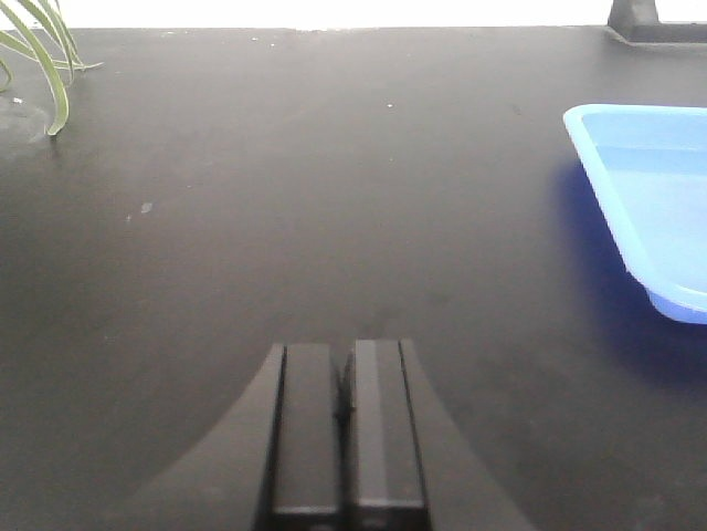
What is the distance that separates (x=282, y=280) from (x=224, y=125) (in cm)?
24.6

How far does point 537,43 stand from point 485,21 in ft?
0.344

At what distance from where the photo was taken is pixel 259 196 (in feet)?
1.383

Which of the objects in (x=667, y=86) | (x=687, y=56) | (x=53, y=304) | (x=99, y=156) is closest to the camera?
(x=53, y=304)

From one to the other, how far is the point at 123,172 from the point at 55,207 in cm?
6.3

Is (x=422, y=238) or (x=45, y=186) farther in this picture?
(x=45, y=186)

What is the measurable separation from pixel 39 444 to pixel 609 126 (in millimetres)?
460

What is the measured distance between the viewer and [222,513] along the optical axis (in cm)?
6.7

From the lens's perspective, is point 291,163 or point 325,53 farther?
point 325,53

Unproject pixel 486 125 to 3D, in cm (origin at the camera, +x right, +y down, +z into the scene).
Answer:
(13.5, -11.1, 51.7)

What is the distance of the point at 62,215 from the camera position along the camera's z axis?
1.328 feet

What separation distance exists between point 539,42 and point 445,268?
19.59 inches

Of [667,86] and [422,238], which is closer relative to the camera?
[422,238]

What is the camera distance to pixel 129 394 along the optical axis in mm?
272

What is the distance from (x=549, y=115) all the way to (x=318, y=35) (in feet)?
1.188

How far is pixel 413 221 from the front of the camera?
39.0cm

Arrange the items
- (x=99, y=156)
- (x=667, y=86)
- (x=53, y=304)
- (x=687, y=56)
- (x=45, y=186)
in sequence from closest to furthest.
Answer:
(x=53, y=304) → (x=45, y=186) → (x=99, y=156) → (x=667, y=86) → (x=687, y=56)

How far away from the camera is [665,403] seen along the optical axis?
262 mm

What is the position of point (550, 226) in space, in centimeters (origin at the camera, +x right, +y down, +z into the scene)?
(14.3, -1.2, 38.0)

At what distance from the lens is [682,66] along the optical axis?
631 mm

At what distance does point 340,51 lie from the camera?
0.706 metres

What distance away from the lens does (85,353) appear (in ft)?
0.963

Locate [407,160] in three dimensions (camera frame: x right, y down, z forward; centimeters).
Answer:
(5.4, -7.0, 46.5)
